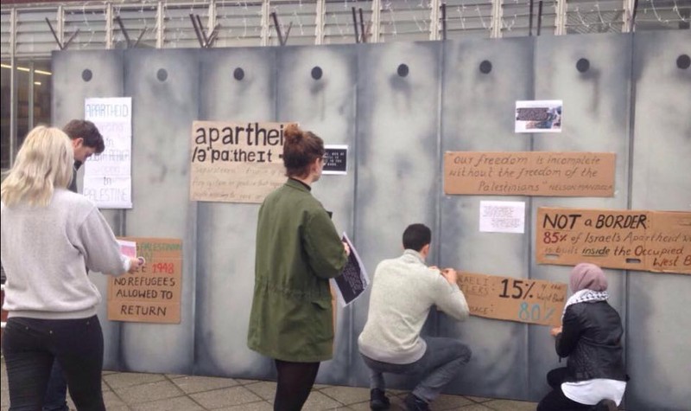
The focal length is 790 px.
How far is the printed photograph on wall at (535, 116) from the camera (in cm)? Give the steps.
Endpoints: (514, 116), (562, 116)
Real size ≈ 30.2 cm
Apparent size = 562 - 514 = 48 px
Depth = focal length · real size / apparent size = 790 · 30.2 / 48 = 497.0 cm
